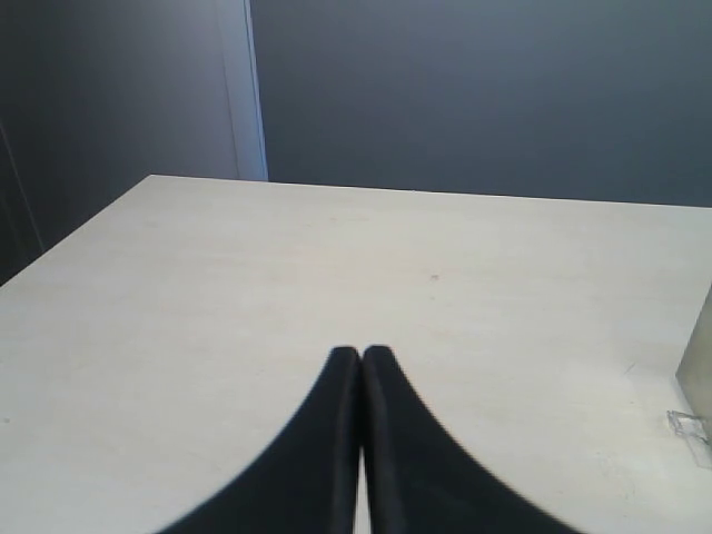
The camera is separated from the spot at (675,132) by 94 centimetres.
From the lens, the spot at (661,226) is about 64 centimetres away.
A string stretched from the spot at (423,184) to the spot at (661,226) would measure 48 centimetres.
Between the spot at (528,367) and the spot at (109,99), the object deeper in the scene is the spot at (109,99).
